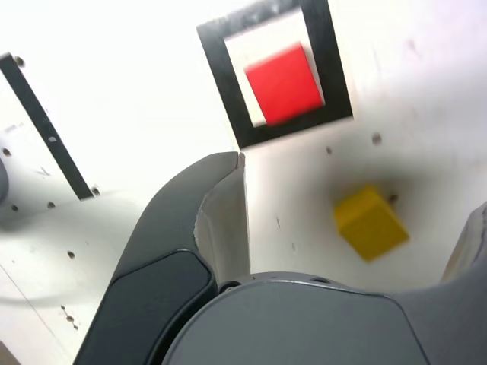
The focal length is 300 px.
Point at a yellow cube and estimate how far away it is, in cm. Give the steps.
Location: (370, 223)
Opposite edges: (349, 194), (385, 253)
Apparent size = √((385 − 349)² + (253 − 194)²) = 69 px
Real size ≈ 5.6 cm
Distance = focal length × real size ÷ apparent size = 300 × 5.6 ÷ 69 = 24.3 cm
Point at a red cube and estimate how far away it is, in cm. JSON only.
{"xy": [284, 84], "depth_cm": 19.9}
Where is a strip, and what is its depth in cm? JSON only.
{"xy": [42, 125], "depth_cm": 29.0}
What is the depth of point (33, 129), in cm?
29.4
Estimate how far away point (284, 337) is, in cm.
5.2
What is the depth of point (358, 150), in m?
0.24
